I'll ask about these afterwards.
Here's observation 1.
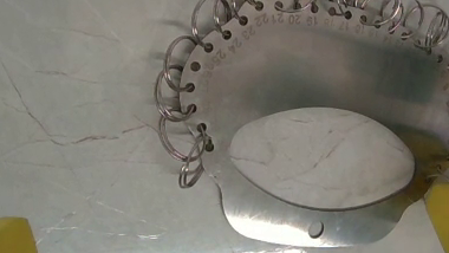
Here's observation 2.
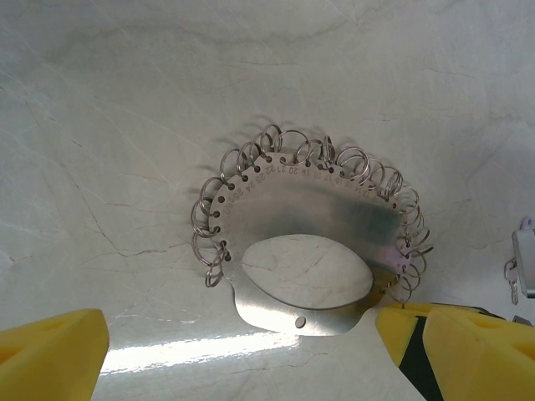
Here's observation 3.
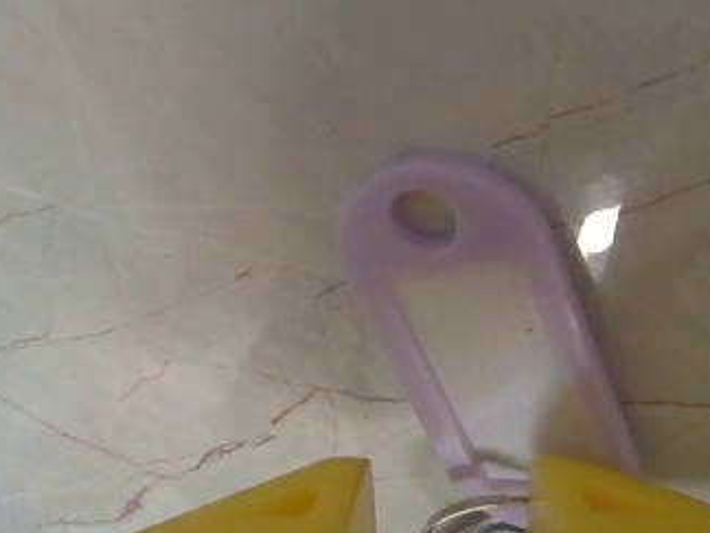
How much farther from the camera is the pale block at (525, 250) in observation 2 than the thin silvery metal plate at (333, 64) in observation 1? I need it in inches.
4.6 in
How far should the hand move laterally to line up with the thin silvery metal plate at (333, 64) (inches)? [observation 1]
1.5 in right
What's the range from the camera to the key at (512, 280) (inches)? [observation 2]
13.5 in
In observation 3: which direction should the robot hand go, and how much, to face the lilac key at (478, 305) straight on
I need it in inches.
0.1 in right, 0.9 in up
